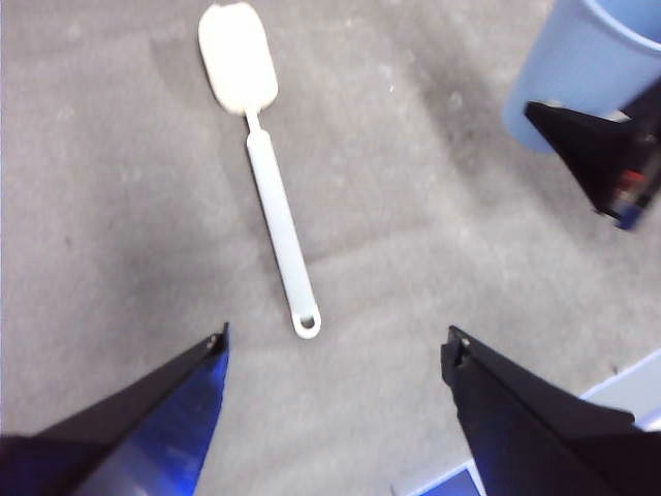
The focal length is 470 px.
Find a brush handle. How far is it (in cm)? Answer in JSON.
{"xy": [306, 317], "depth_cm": 34.5}
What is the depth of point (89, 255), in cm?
32.6
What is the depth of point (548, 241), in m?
0.435
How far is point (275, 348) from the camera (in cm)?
33.2
